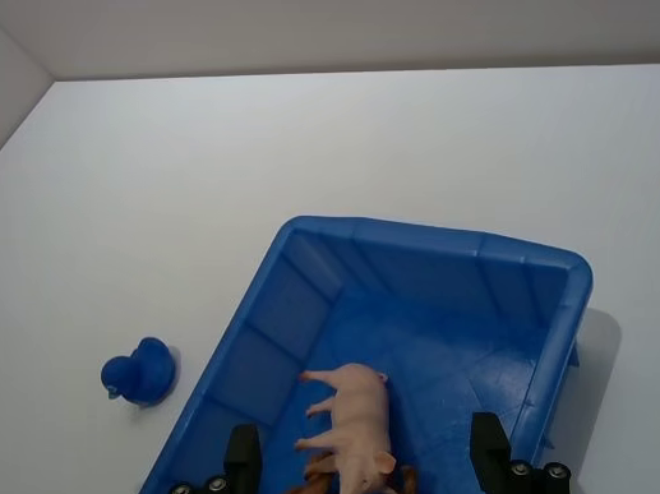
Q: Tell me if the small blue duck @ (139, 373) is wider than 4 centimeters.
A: Yes.
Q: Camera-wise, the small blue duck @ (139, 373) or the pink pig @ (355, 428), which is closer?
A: pink pig
